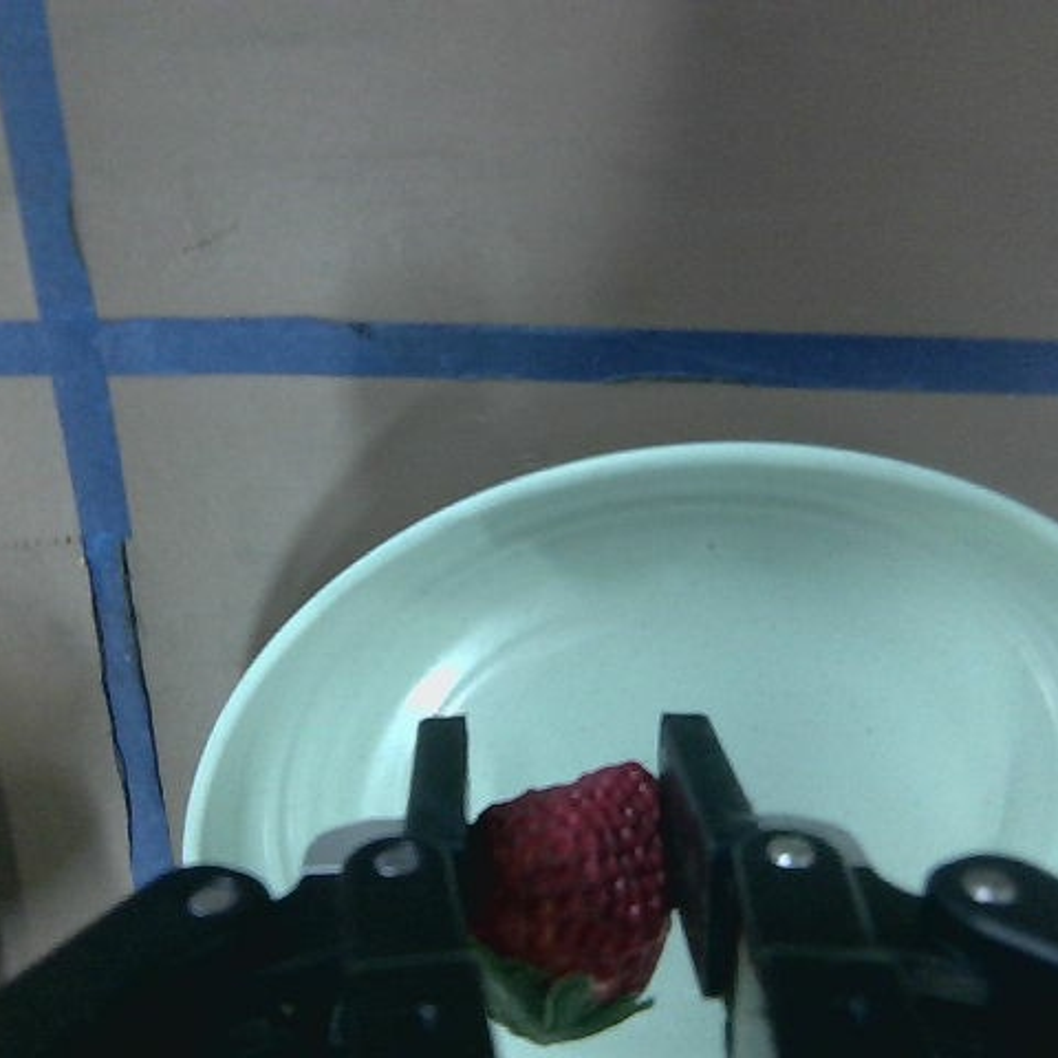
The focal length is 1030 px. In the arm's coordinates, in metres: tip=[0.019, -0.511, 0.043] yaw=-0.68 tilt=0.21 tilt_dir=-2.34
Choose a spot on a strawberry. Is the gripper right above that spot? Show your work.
Strawberry: at (567, 898)
Spot straight below the gripper: (568, 775)
Error right in the picture ≈ -0.002 m
Error up in the picture ≈ 0.005 m, ignoring height (the point only appears below the landing spot because of the viewpoint)
Picture right, in the arm's axes = (cos(yaw), sin(yaw)) = (cos(-0.68), sin(-0.68)) = (0.778, -0.629)
Picture up, in the arm's axes = (-sin(yaw), cos(yaw)) = (0.629, 0.778)
Move = error right × picture right + error up × picture up = -0.002 × (0.778, -0.629) + 0.005 × (0.629, 0.778) = (0.002, 0.005) m
Goal = tip + move = (0.019, -0.511) + (0.002, 0.005) = (0.021, -0.506) m
Distance to move = √(0.002² + 0.005²) = 0.005 m
Lined up (within 0.02 m)? 0.005 < 0.02, so yes
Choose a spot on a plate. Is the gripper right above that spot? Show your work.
Plate: at (920, 666)
Spot straight below the gripper: (568, 775)
Error right in the picture ≈ 0.066 m
Error up in the picture ≈ -0.004 m
Picture right, in the arm's axes = (cos(yaw), sin(yaw)) = (cos(-0.68), sin(-0.68)) = (0.778, -0.629)
Picture up, in the arm's axes = (-sin(yaw), cos(yaw)) = (0.629, 0.778)
Move = error right × picture right + error up × picture up = 0.066 × (0.778, -0.629) + (-0.004) × (0.629, 0.778) = (0.049, -0.045) m
Goal = tip + move = (0.019, -0.511) + (0.049, -0.045) = (0.068, -0.556) m
Distance to move = √(0.049² + (-0.045)²) = 0.067 m
Lined up (within 0.02 m)? 0.067 ≥ 0.02, so no
